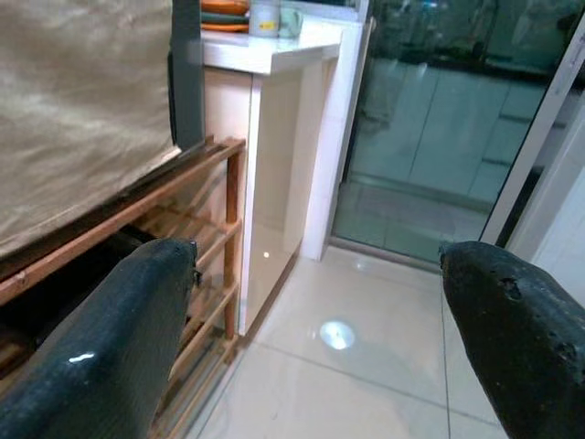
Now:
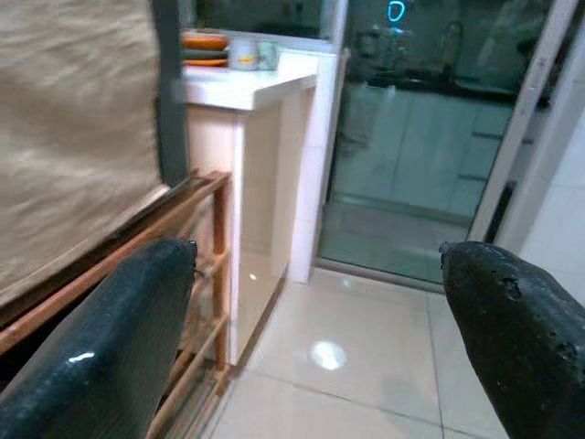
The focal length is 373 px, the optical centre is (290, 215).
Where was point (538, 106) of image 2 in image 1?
[574, 88]
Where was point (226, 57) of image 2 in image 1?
[247, 22]
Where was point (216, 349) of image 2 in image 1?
[225, 319]
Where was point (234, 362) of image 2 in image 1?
[243, 333]
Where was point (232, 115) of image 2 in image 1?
[250, 80]
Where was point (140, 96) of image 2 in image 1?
[154, 50]
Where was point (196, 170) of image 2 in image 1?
[211, 136]
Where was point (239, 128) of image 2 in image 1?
[257, 94]
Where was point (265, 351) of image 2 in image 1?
[274, 325]
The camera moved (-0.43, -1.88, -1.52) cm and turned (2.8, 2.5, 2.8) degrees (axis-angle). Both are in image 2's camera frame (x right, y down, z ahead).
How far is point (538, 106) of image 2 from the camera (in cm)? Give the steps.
In image 1: (574, 88)
Lens distortion: small
With the camera's turn undone = (574, 88) rotated by (-2.8, -2.5, -2.8) degrees = (539, 99)
Shift in y = 99 - 106 = -7 px, too small to triangulate
Estimated depth ≈ 106.9 cm
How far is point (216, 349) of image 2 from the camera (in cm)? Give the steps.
In image 1: (225, 319)
Lens distortion: small
With the camera's turn undone = (225, 319) rotated by (-2.8, -2.5, -2.8) degrees = (213, 343)
Shift in y = 343 - 349 = -6 px, too small to triangulate
Estimated depth ≈ 91.3 cm
